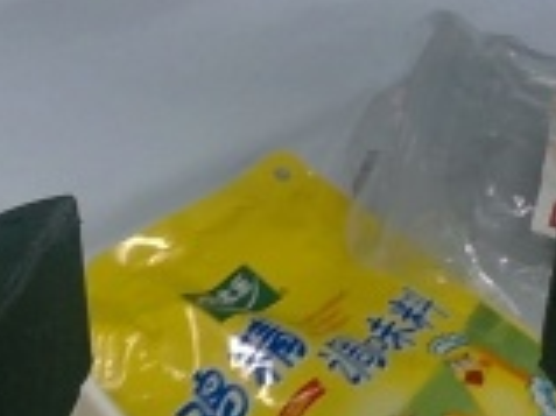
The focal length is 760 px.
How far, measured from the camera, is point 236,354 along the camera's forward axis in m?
0.23

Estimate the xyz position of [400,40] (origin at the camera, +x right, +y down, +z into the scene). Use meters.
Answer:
(0.066, -0.090, 0.421)

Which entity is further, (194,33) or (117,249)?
(194,33)

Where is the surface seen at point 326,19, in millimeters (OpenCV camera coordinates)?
(26, -102, 426)

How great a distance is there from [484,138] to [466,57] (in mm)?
73

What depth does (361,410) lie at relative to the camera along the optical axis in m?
0.22

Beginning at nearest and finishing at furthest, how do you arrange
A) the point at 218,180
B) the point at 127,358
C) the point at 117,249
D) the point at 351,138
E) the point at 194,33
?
the point at 127,358 → the point at 117,249 → the point at 218,180 → the point at 351,138 → the point at 194,33

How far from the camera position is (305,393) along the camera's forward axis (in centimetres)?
22.2

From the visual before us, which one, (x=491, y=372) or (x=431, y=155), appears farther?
(x=431, y=155)

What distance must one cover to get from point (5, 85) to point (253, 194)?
0.417ft

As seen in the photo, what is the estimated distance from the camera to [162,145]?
12.84 inches

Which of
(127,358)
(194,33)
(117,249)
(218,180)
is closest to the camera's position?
(127,358)

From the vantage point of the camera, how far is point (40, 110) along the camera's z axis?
1.085 ft

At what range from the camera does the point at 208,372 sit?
0.23 metres

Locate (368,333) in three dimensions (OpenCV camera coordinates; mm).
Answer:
(30, 42, 248)

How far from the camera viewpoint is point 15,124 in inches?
12.66

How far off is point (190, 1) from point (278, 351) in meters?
0.25

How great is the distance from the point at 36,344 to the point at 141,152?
0.23 m

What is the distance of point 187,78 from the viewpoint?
1.198 ft

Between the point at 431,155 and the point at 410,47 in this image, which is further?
the point at 410,47

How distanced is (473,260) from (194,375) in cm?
13.2

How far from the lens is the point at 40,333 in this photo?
0.09m
